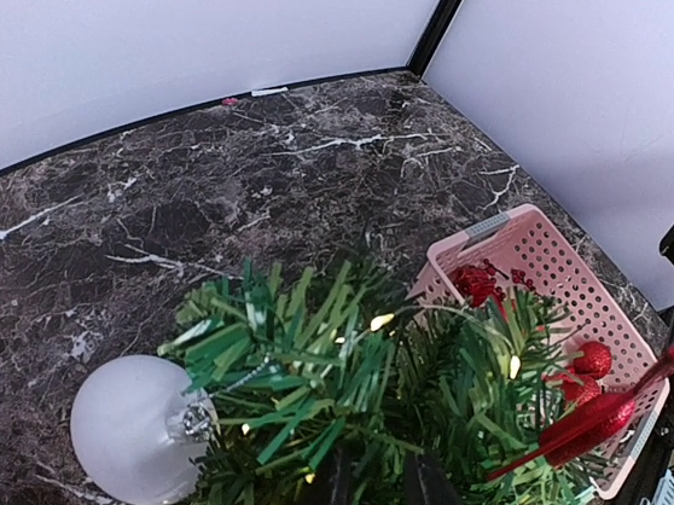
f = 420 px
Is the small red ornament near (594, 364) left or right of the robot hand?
right
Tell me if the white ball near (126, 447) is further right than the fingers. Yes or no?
no
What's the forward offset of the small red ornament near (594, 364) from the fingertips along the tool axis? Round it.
27 centimeters
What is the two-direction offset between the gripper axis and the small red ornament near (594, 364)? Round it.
26 centimeters to the right; 21 centimeters down
